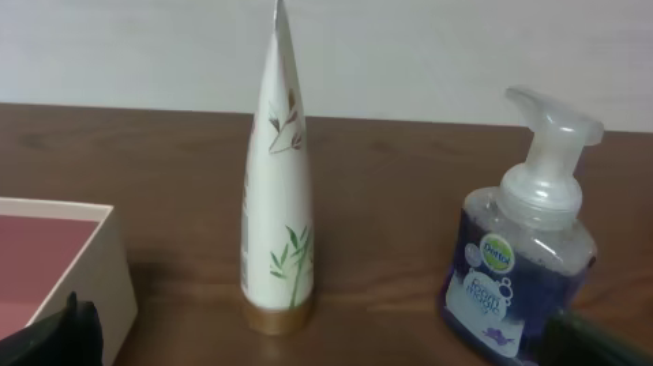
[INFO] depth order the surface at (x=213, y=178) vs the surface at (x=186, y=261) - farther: the surface at (x=213, y=178)
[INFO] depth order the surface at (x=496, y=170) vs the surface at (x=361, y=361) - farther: the surface at (x=496, y=170)
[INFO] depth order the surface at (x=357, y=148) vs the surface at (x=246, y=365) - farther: the surface at (x=357, y=148)
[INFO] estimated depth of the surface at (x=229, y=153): 50.7 cm
